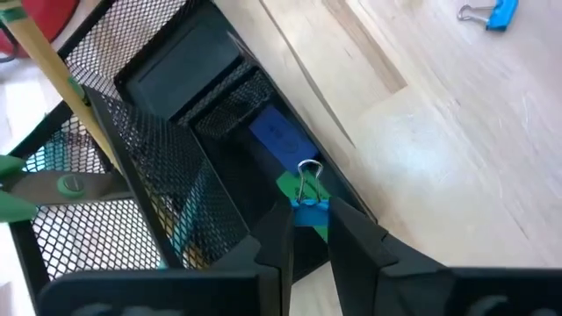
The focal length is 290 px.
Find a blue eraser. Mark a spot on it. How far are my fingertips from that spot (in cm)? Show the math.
Where the fingertips would meet: at (309, 210), depth ~ 11.0 cm
Blue eraser: at (287, 144), depth ~ 17.2 cm
Forward = object depth - fingertip depth = 17.2 - 11.0 = 6.2 cm
Right of the fingertips ~ -0.8 cm
Down from the fingertips ~ -2.9 cm
Distance = sqrt(forward**2 + right**2 + down**2) = sqrt(6.2**2 + (-0.8)**2 + (-2.9)**2) = 6.9 cm
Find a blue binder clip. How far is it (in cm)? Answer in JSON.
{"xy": [500, 13], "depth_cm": 15.3}
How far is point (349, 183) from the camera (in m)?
0.170
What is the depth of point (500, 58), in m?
0.156
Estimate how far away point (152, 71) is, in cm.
23.5
